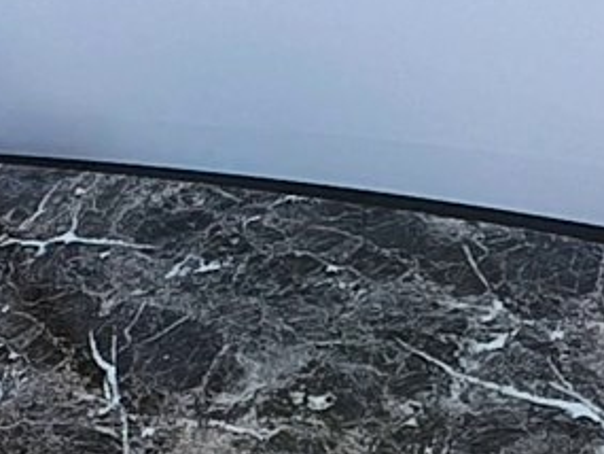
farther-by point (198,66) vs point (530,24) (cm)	16.3
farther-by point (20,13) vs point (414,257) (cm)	15.5
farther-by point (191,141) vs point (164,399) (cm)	19.7
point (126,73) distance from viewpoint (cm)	62.5
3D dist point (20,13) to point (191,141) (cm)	21.2
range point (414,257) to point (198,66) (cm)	23.9
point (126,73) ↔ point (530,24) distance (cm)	35.9
